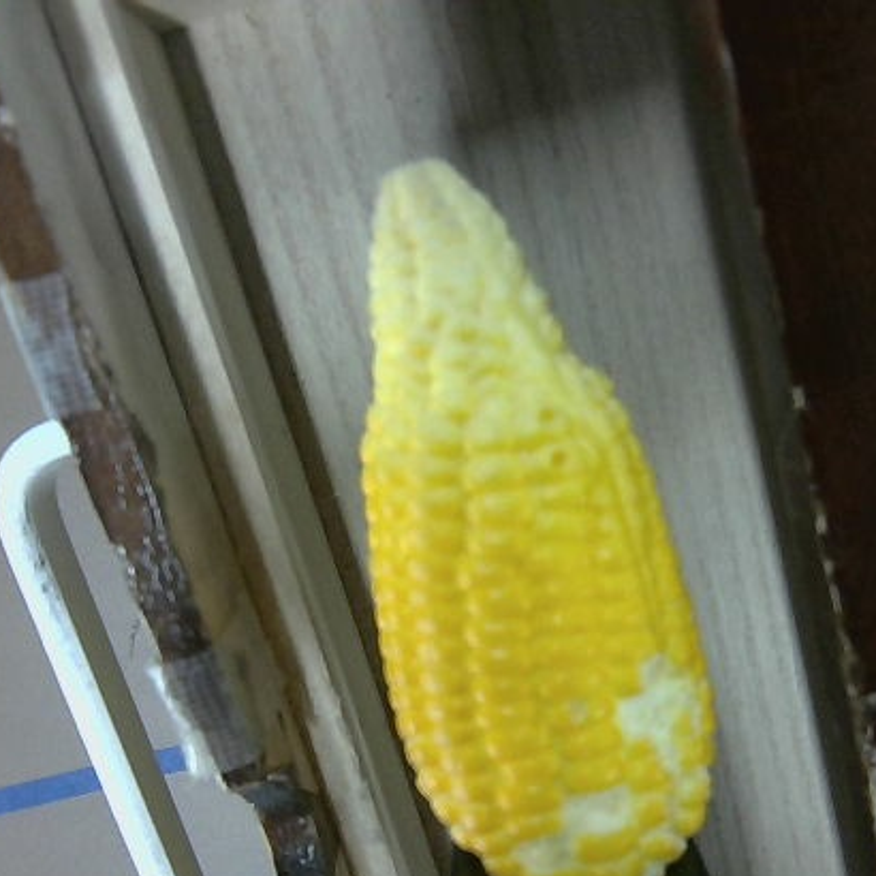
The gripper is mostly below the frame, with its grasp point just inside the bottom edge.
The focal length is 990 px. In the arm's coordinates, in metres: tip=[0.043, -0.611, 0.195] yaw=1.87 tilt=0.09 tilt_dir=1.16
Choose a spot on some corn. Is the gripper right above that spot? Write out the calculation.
Corn: pixel (539, 642)
Going straight down, the gripper lands at: (567, 872)
Offset right in the picture ≈ -0.007 m
Offset up in the picture ≈ 0.048 m
Picture right, in the arm's axes = (cos(yaw), sin(yaw)) = (cos(1.87), sin(1.87)) = (-0.295, 0.956)
Picture up, in the arm's axes = (-sin(yaw), cos(yaw)) = (-0.956, -0.295)
Move = offset right × picture right + offset up × picture up = -0.007 × (-0.295, 0.956) + 0.048 × (-0.956, -0.295) = (-0.044, -0.021) m
Target = tip + move = (0.043, -0.611) + (-0.044, -0.021) = (-0.001, -0.632) m
Distance to move = √((-0.044)² + (-0.021)²) = 0.049 m
Lined up (within 0.02 m)? 0.049 ≥ 0.02, so no
